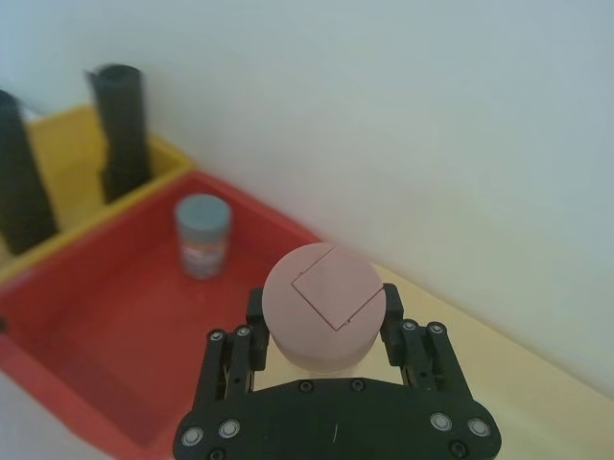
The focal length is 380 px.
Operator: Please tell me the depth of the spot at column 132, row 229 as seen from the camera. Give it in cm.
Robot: I'd estimate 36.5cm.
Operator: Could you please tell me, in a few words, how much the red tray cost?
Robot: The photo can't show its price.
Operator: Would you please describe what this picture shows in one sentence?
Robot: A black robotic gripper holds a round pink-topped object in front of a pale wall, with a red tray containing a small jar and a yellow tray holding dark upright objects behind it.
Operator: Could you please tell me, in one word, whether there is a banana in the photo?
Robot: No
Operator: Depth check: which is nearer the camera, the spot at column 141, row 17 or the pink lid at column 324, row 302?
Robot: The pink lid at column 324, row 302 is closest.
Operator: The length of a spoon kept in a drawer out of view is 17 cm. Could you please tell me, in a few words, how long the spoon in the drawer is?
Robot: 17 cm
